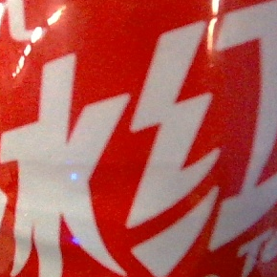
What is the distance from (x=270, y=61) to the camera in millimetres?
57

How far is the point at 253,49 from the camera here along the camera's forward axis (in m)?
0.06

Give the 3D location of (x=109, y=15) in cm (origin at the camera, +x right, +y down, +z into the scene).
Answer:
(-0.4, -1.6, 4.9)

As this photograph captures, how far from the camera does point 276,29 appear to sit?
0.06m

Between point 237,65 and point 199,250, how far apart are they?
0.03 metres

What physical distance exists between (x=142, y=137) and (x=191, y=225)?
15 millimetres

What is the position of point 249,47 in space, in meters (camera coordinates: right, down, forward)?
(0.015, -0.013, 0.055)

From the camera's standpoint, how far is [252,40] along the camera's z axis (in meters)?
0.06

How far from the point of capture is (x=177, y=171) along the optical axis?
0.06 m

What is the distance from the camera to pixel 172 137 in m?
0.05

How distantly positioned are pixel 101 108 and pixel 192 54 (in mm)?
14

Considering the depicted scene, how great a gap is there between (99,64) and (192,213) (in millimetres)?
25

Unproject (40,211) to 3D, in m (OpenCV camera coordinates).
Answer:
(-0.015, 0.011, 0.057)

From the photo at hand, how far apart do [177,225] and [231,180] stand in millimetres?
10

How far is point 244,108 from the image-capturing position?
0.06m

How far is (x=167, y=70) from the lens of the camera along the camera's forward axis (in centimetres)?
5.1

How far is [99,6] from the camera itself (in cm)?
4.8
